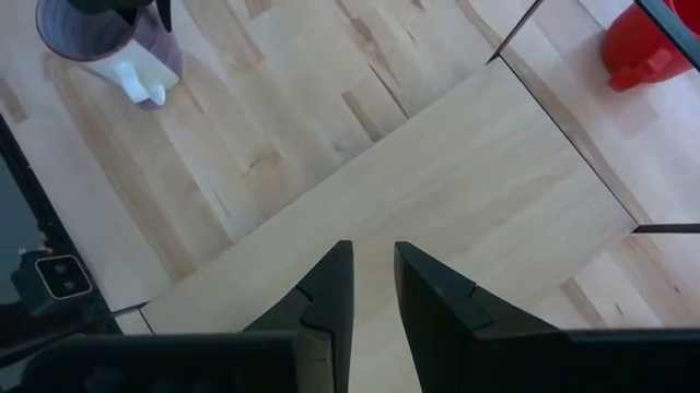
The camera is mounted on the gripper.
For the red cup to be centred across the width of the image, it must move to the left.
To bring the handle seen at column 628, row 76 to the horizontal middle of the image, push it to the left.
The vertical direction in the image that takes the gripper away from the red cup is down.
best vertical move in the frame to get away from the handle: down
